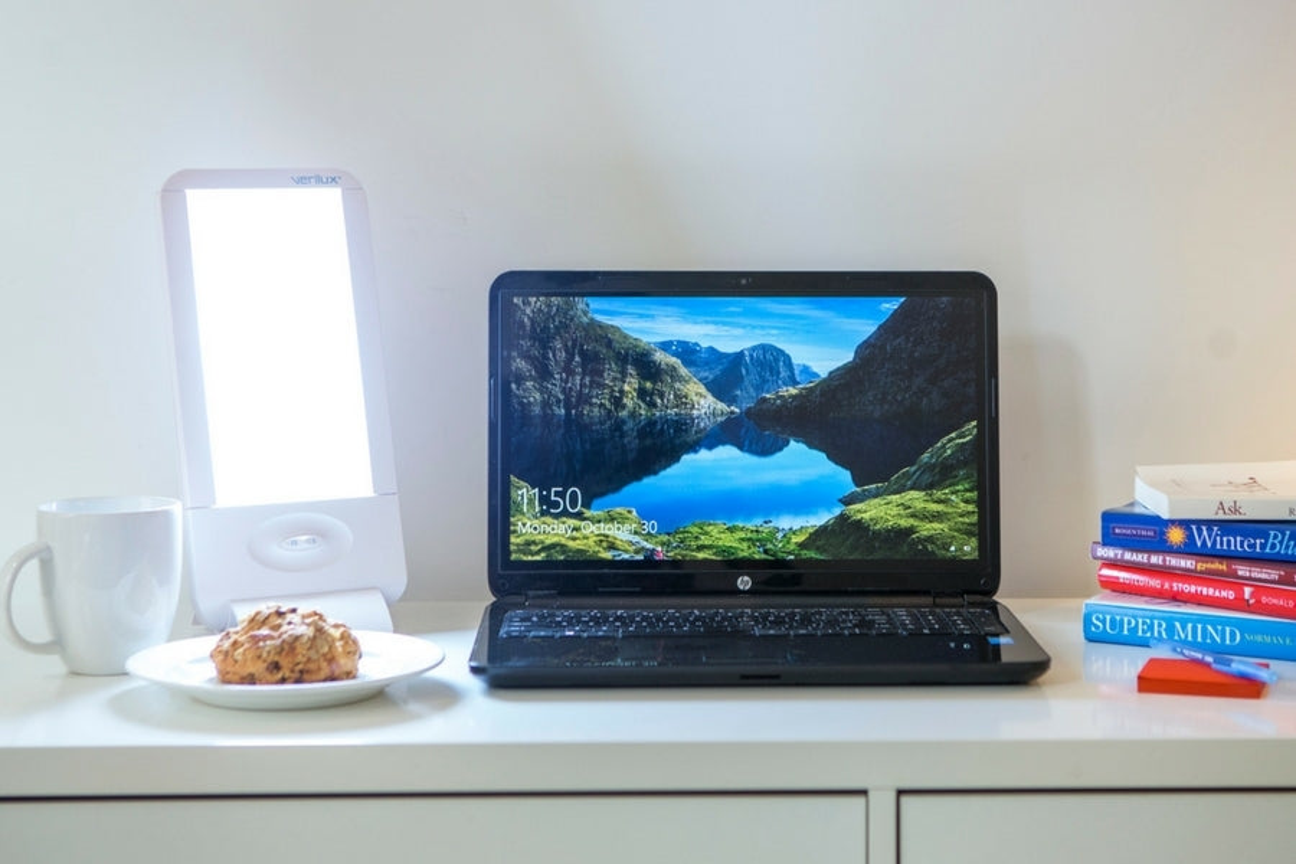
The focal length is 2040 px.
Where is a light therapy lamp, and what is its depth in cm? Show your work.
Position in the image: (282, 395)
Edge pixels: (257, 170), (304, 602)
Size in pixels = sqrt((304 - 257)^2 + (602 - 170)^2) = 435 px
Physical size: about 32.9 cm
Depth = focal length * physical size / size in pixels = 2040 * 32.9 / 435 = 154.3 cm
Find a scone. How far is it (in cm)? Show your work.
Position in the image: (285, 648)
Edge pixels: (212, 650), (359, 647)
Size in pixels = sqrt((359 - 212)^2 + (650 - 647)^2) = 147 px
Physical size: about 9.6 cm
Depth = focal length * physical size / size in pixels = 2040 * 9.6 / 147 = 133.2 cm
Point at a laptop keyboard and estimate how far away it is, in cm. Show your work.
Position in the image: (750, 624)
Edge pixels: (504, 624), (1001, 624)
Size in pixels = 1001 - 504 = 497 px
Physical size: about 36.0 cm
Depth = focal length * physical size / size in pixels = 2040 * 36.0 / 497 = 147.8 cm
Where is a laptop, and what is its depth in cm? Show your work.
Position in the image: (746, 483)
Edge pixels: (491, 470), (997, 496)
Size in pixels = sqrt((997 - 491)^2 + (496 - 470)^2) = 507 px
Physical size: about 38.8 cm
Depth = focal length * physical size / size in pixels = 2040 * 38.8 / 507 = 156.1 cm
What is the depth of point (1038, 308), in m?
1.676
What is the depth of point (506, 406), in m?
1.556
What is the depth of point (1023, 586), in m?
1.701
